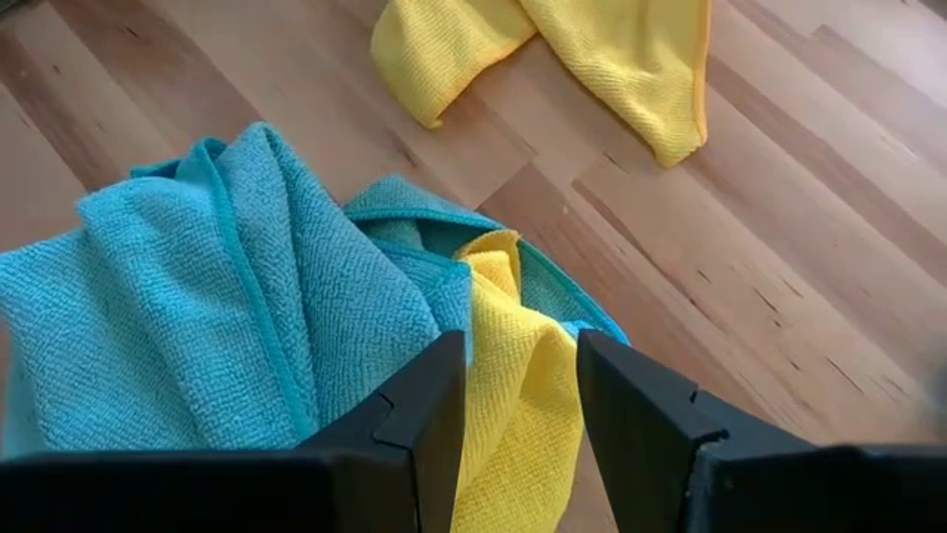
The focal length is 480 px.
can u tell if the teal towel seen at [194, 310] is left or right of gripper left
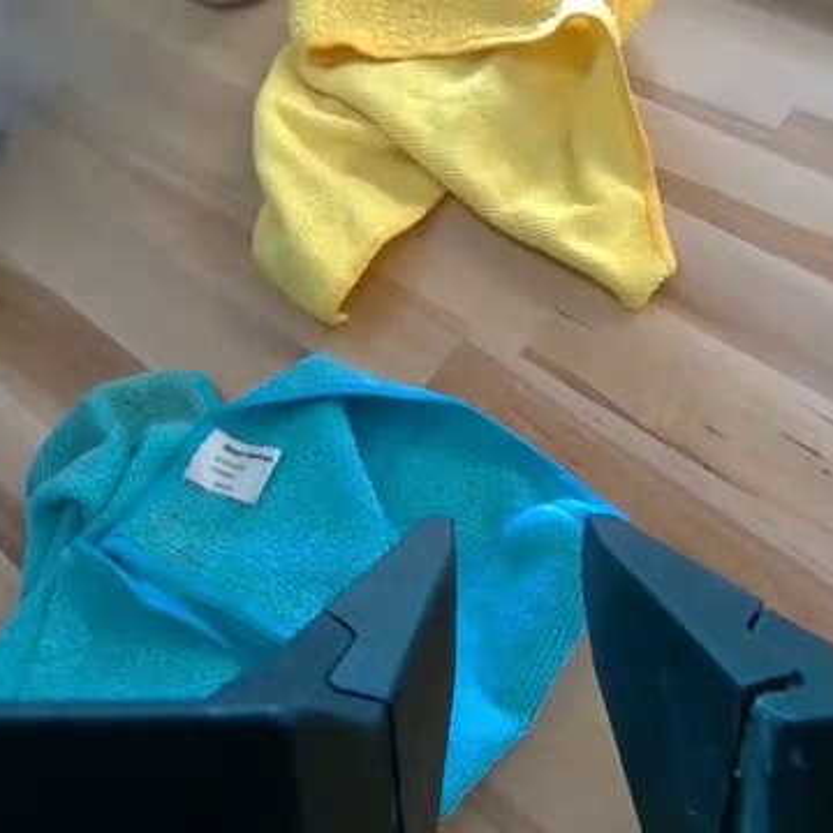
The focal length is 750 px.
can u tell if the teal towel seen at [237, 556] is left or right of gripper left
